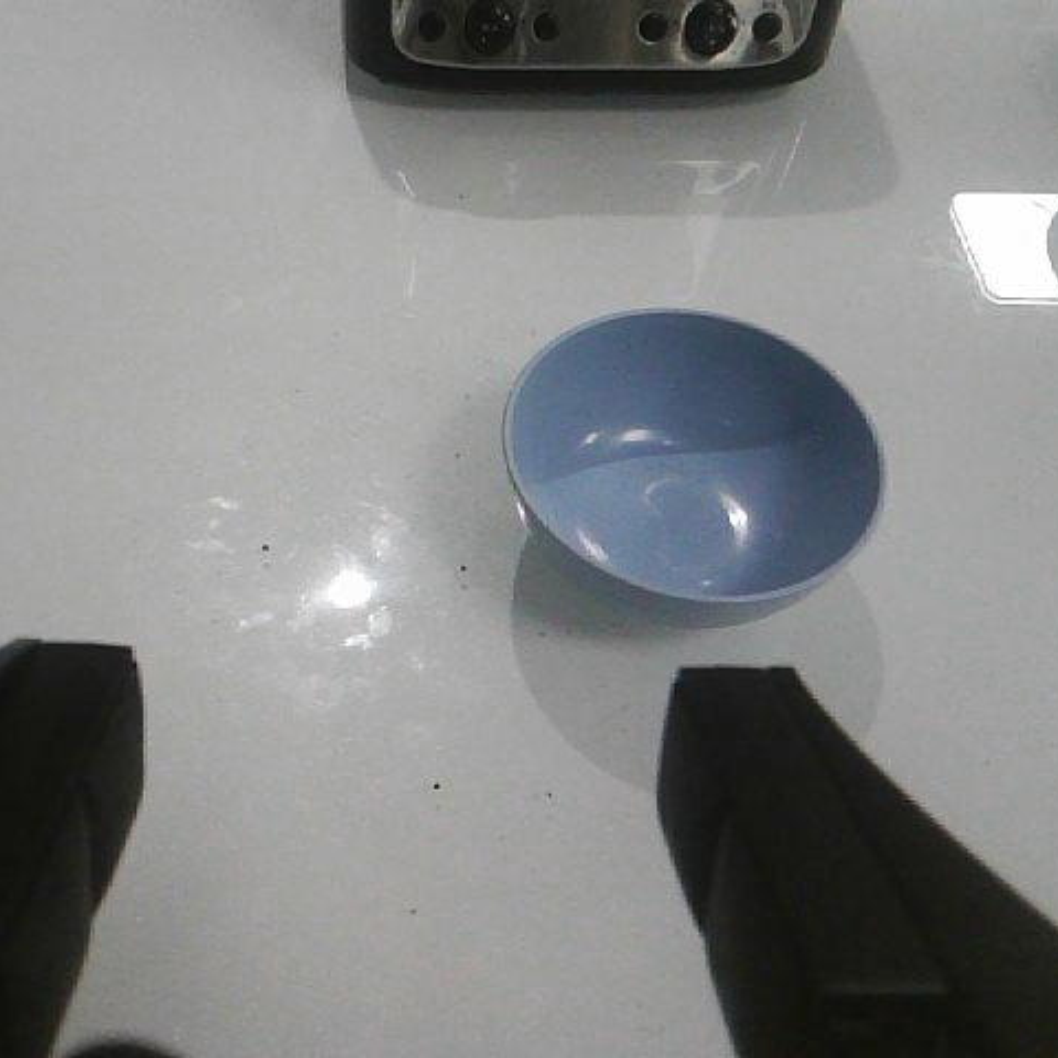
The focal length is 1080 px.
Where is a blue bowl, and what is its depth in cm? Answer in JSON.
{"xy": [693, 452], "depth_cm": 45.0}
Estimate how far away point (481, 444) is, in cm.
46.0
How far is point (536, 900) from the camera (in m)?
0.346
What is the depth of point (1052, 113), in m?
0.601
